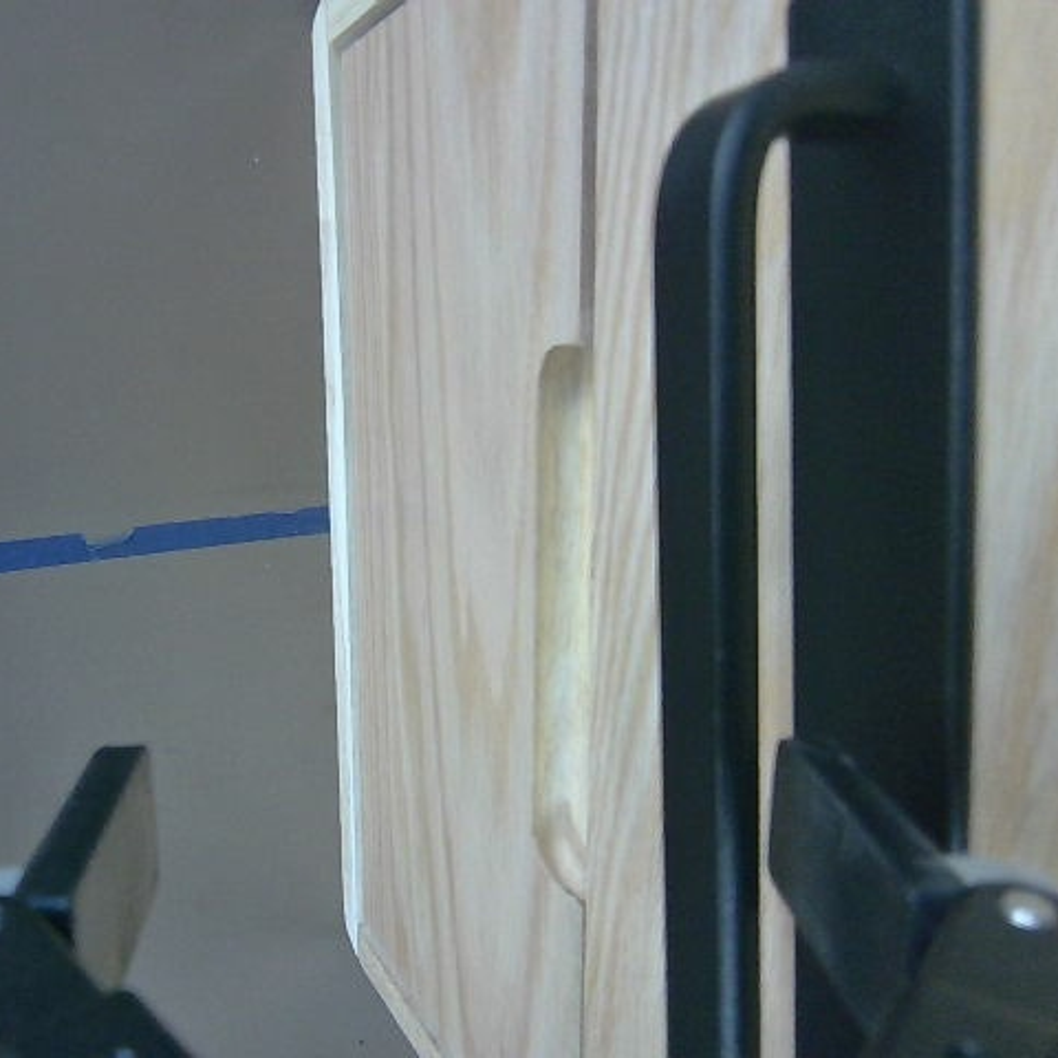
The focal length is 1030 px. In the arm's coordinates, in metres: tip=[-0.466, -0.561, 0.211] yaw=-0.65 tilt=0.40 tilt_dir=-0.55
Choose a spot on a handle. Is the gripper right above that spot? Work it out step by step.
Handle: pixel (821, 98)
Where the gripper would land: (193, 548)
Offset right in the image ≈ 0.039 m
Offset up in the image ≈ 0.096 m
Image right, in the arm's axes = (cos(yaw), sin(yaw)) = (cos(-0.65), sin(-0.65)) = (0.796, -0.605)
Image up, in the arm's axes = (-sin(yaw), cos(yaw)) = (0.605, 0.796)
Move = offset right × image right + offset up × image up = 0.039 × (0.796, -0.605) + 0.096 × (0.605, 0.796) = (0.089, 0.053) m
Goal = tip + move = (-0.466, -0.561) + (0.089, 0.053) = (-0.377, -0.508) m
Distance to move = √(0.089² + 0.053²) = 0.104 m
Lined up (within 0.02 m)? 0.104 ≥ 0.02, so no
